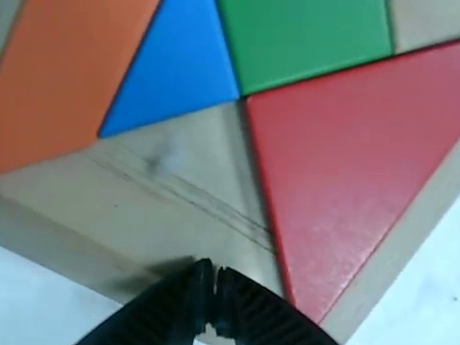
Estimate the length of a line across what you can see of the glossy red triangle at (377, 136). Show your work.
Physical size ≈ 4.7 cm
Edges: (304, 81), (430, 176)
Size in the image = sqrt((430 - 304)^2 + (176 - 81)^2) = 158 px
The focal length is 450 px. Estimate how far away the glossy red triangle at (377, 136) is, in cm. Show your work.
Distance = focal length * physical size / size in the image = 450 * 4.7 / 158 = 13.4 cm
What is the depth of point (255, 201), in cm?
13.9
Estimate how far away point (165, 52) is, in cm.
11.6
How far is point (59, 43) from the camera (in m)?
0.11
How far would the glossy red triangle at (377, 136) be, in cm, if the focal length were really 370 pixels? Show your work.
Distance = focal length * physical size / size in the image = 370 * 4.7 / 158 = 11.0 cm
